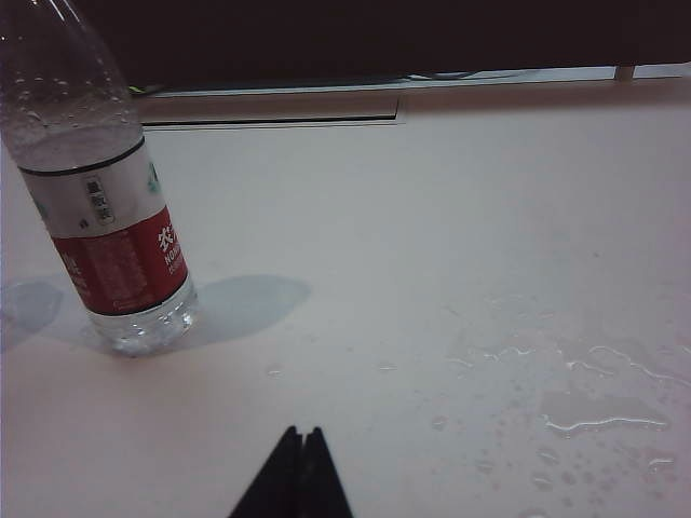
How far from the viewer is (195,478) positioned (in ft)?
0.78

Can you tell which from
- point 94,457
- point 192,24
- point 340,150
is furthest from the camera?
point 192,24

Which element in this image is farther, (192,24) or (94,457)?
(192,24)

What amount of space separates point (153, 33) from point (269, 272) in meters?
0.55

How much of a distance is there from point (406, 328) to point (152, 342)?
158 millimetres

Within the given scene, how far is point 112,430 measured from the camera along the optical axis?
10.37 inches

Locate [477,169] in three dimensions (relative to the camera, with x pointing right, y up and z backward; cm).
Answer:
(12.6, 8.8, -49.1)

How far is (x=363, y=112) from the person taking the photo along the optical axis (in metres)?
0.66

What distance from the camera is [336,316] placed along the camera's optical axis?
0.33 meters

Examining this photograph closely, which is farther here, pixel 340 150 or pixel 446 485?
pixel 340 150

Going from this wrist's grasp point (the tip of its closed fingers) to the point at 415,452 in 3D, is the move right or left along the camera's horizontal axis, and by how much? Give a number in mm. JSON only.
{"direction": "right", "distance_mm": 40}

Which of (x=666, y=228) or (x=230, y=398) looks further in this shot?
(x=666, y=228)

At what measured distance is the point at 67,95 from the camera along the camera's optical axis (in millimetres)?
229

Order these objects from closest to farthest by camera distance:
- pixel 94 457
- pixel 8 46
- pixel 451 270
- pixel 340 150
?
pixel 8 46 → pixel 94 457 → pixel 451 270 → pixel 340 150

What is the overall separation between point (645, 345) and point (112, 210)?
0.993ft

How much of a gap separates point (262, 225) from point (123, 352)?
0.17 meters

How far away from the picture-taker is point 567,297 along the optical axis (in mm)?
324

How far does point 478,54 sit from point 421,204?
1.203 ft

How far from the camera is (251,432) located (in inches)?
10.06

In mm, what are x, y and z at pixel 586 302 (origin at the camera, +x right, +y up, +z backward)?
(151, -29, -318)

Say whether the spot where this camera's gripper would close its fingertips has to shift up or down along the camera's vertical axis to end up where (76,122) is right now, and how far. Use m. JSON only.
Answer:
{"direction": "up", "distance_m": 0.101}

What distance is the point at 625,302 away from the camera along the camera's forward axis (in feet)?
1.04

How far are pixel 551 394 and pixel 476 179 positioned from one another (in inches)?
10.28

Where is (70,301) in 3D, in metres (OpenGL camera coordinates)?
(-0.205, -0.032, -0.361)

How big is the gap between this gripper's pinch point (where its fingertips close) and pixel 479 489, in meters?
0.16

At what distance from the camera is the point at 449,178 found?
1.581 ft

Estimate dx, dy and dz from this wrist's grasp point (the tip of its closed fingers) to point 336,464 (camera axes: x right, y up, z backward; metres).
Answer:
(0.002, -0.062, -0.141)
